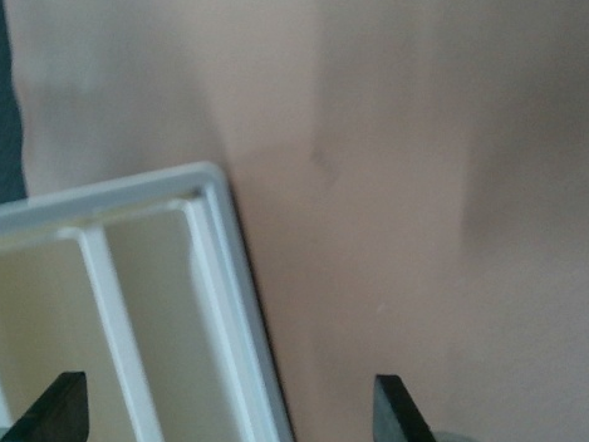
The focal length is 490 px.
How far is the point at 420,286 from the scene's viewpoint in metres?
0.219

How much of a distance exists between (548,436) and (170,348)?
0.197 m

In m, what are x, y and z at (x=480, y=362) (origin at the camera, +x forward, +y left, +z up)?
(0.206, -0.076, -0.058)

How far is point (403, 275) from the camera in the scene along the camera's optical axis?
22.4 cm

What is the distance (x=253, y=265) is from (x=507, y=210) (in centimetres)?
16.3

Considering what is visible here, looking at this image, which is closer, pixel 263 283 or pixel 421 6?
pixel 421 6

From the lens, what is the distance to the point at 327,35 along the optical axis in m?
0.224

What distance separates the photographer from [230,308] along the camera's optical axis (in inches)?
11.84

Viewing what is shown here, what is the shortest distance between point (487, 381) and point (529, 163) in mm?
91

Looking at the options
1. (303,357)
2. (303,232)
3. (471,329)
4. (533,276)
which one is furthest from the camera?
(303,357)

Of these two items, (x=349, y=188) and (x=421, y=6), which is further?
(x=349, y=188)

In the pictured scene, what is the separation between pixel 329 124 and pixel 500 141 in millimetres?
81

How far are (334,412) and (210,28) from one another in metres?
0.234

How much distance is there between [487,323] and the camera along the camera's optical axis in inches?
7.86

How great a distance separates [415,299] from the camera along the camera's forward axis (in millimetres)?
222

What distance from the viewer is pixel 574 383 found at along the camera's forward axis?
181 mm

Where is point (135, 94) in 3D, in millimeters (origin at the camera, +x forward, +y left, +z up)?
(362, 121, 96)

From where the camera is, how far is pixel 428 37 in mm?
190

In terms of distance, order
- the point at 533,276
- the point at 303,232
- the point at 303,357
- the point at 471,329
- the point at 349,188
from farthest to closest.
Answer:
the point at 303,357 > the point at 303,232 > the point at 349,188 > the point at 471,329 > the point at 533,276

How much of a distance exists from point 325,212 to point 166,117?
0.155 meters

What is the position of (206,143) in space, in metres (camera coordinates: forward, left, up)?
(0.310, 0.057, 0.050)

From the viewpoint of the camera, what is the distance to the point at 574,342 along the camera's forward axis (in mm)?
178
